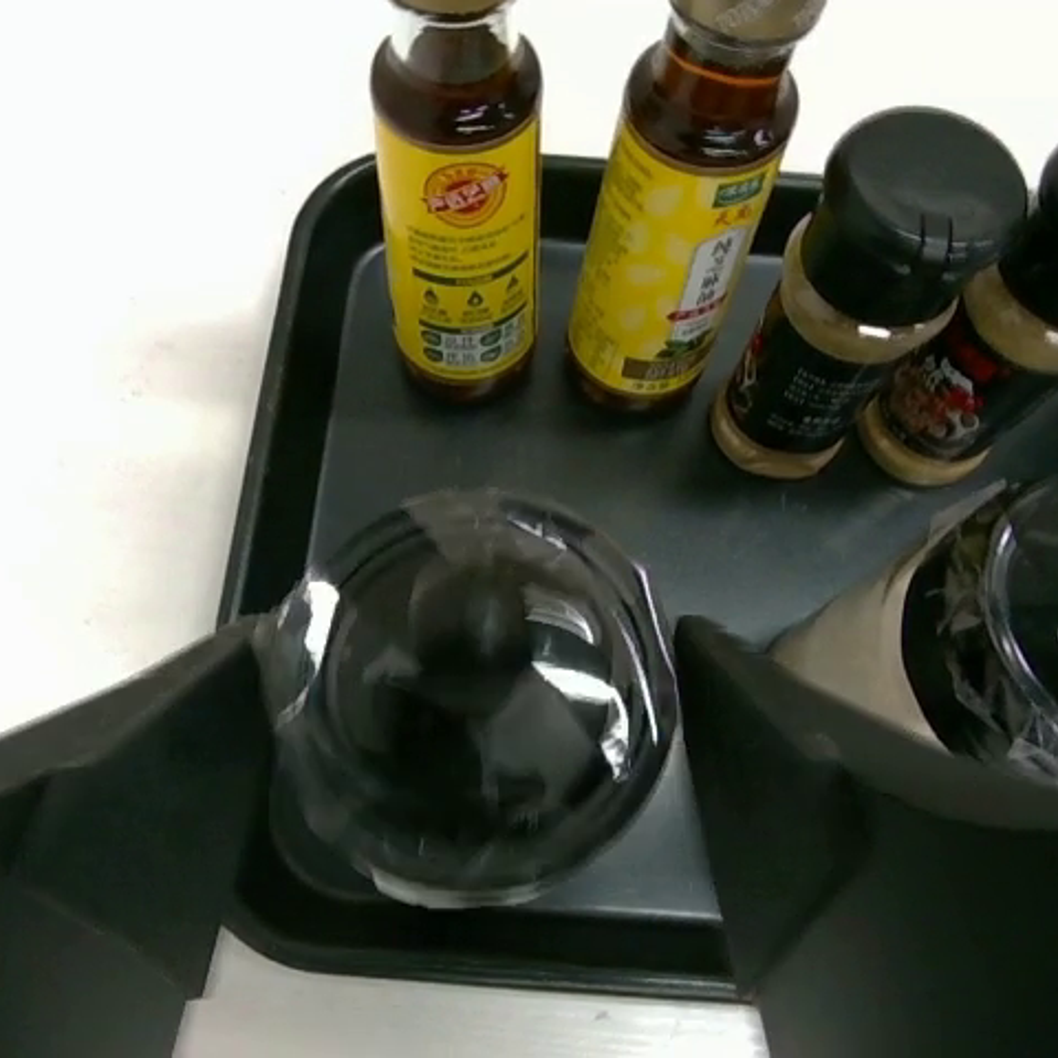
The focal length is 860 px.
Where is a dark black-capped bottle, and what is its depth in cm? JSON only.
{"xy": [924, 199], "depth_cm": 17.0}
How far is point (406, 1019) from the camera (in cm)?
21.1
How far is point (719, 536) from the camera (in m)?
0.257
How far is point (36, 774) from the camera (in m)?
0.079
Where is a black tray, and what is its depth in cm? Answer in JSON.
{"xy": [748, 552], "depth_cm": 25.5}
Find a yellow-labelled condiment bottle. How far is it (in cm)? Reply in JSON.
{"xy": [455, 82], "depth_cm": 16.9}
